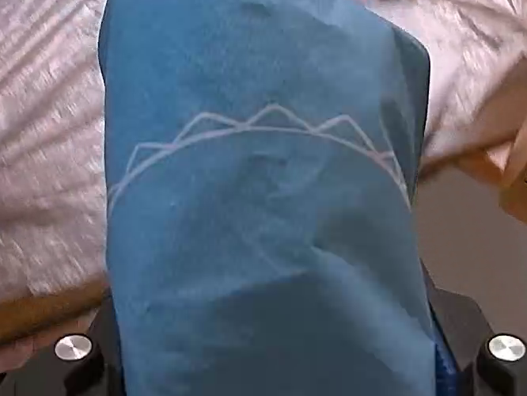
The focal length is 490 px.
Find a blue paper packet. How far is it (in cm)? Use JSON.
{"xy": [260, 180], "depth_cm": 7.9}
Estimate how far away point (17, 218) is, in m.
0.16
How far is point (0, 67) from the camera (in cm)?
22.3
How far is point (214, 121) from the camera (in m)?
0.08
